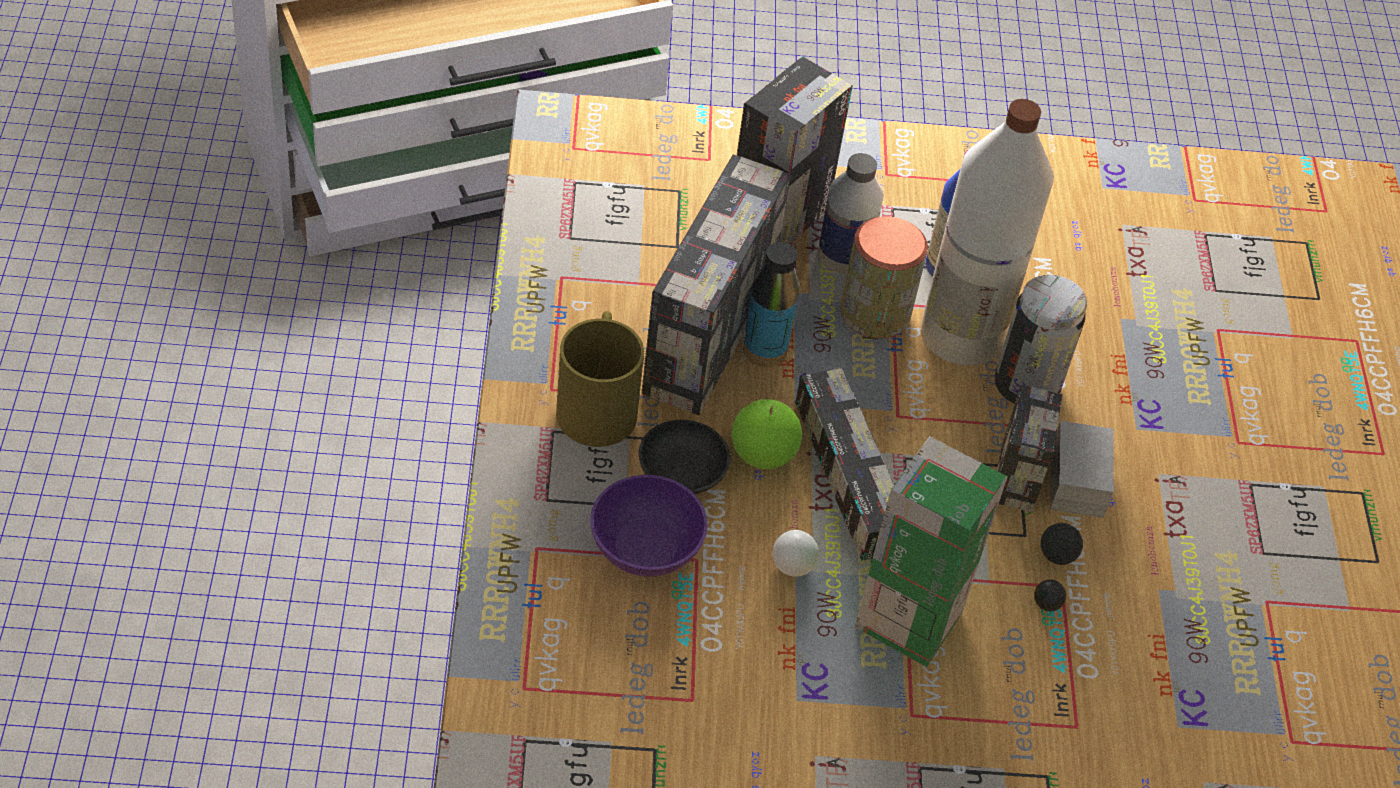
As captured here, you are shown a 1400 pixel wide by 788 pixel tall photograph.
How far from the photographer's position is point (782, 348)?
2.11 m

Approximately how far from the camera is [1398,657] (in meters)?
1.97

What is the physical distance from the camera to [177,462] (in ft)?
10.18

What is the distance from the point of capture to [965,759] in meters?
1.85

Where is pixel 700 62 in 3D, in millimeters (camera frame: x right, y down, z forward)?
(1, -594, 3777)

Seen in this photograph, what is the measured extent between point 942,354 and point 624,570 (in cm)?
44.0

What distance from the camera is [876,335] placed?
215.7 centimetres

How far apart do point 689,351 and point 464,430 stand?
1231mm

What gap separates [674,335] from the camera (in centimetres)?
200.5

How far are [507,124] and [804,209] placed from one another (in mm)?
1006

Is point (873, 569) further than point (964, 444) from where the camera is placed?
No

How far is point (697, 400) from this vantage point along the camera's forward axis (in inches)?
81.14

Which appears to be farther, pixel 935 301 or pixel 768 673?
pixel 935 301

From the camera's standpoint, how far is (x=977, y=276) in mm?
2054

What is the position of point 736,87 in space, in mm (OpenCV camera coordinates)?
(65, -544, 3743)

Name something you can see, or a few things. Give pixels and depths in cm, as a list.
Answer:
- block [1082, 469]: 202.4 cm
- ball [1050, 595]: 194.3 cm

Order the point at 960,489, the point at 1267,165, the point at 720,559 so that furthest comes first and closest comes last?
the point at 1267,165 → the point at 720,559 → the point at 960,489

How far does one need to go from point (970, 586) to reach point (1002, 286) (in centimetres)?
32.2
